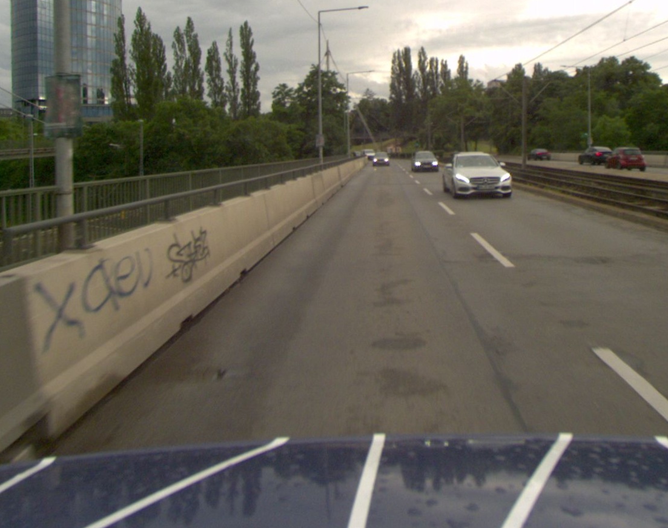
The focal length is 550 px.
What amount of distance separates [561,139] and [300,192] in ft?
219

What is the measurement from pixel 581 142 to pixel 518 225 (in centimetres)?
6365

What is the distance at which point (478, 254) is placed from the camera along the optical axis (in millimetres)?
9188

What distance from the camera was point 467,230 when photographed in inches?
467

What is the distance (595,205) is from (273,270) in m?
11.5

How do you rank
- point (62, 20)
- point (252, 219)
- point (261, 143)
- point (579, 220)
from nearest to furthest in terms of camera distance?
point (62, 20), point (252, 219), point (579, 220), point (261, 143)

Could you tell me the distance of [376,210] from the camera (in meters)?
16.0

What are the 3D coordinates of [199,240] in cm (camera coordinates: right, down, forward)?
(-139, -27, 596)

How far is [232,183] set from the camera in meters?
15.1

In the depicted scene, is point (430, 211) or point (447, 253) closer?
point (447, 253)

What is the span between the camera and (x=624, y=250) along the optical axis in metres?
9.17

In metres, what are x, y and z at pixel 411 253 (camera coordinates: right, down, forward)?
(1.33, -0.20, 9.45)

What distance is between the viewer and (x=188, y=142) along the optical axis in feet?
244

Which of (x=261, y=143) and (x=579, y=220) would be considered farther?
(x=261, y=143)

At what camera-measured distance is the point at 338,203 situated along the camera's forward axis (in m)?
17.3

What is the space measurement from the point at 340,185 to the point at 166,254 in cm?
1758

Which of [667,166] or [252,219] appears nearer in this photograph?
[252,219]

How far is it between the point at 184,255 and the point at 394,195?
54.4 feet

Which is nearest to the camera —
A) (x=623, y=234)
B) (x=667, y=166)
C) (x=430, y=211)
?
(x=623, y=234)

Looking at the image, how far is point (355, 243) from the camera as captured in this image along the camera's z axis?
1024 cm

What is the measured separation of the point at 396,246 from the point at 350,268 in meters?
2.32

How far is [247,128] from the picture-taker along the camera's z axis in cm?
7246

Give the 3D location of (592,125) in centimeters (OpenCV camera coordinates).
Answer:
(2951, -1545, 5907)
